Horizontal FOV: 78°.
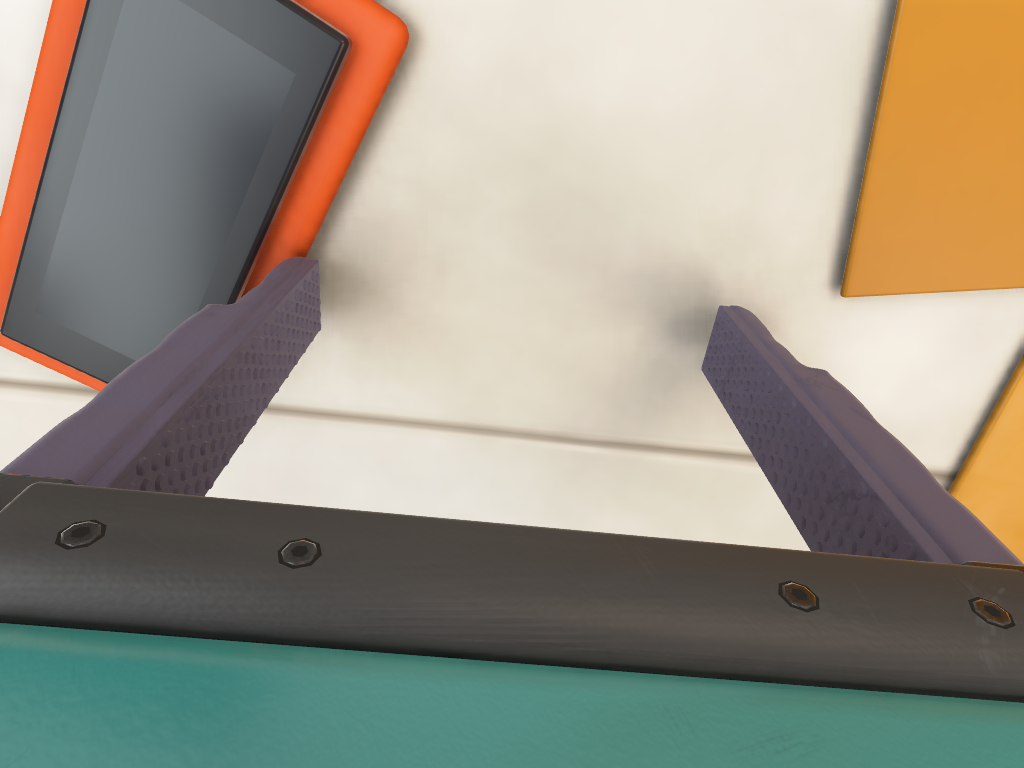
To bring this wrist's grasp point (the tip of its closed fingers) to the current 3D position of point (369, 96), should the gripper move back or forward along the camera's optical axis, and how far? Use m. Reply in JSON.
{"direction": "back", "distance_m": 0.030}

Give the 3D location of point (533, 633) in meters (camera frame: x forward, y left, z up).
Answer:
(0.065, -0.002, -0.026)

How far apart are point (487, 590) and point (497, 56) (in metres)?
0.162

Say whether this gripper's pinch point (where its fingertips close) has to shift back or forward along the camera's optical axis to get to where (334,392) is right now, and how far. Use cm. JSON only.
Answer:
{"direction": "forward", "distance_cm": 2.6}

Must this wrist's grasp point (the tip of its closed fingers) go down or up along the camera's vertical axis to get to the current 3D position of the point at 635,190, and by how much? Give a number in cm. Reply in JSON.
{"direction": "up", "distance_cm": 3.9}

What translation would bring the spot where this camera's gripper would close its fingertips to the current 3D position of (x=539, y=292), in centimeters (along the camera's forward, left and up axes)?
(0.8, -0.7, 0.9)

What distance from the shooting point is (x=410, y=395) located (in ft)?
0.766

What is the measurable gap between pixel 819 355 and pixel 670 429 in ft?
0.193

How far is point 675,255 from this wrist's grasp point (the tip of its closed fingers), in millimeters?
56

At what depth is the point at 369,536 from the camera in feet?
0.246

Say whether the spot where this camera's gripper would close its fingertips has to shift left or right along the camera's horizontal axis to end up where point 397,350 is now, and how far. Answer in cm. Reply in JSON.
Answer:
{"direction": "left", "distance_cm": 4.3}

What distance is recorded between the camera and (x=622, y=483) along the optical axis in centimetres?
25.2

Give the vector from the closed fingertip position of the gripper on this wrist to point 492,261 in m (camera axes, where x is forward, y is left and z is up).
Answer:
(0.002, 0.009, 0.019)

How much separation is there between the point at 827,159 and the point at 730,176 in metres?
0.030

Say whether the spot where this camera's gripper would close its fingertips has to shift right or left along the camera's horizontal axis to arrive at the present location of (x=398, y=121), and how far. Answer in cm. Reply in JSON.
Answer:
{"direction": "left", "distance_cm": 3.6}

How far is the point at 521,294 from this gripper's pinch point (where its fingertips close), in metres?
0.012

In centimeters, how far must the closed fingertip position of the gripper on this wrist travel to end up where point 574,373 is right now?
3.5

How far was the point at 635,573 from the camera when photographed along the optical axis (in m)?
0.075

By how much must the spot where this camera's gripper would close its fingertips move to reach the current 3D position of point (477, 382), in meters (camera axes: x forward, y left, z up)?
(0.024, 0.015, -0.022)

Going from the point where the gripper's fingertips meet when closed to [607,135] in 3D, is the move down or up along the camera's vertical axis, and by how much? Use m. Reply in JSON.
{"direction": "up", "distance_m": 0.054}
